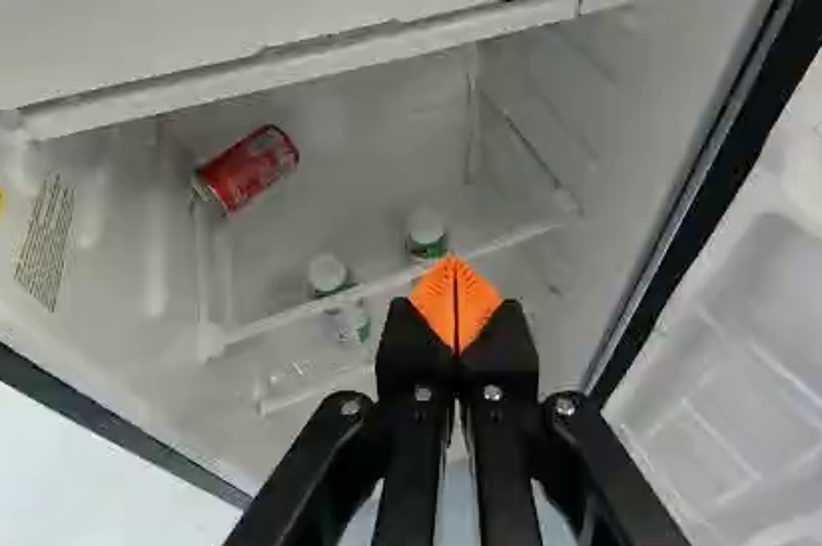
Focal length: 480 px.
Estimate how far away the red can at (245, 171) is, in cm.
56.3
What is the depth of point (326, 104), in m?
0.603
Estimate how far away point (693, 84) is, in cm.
32.5
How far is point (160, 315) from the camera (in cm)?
36.9
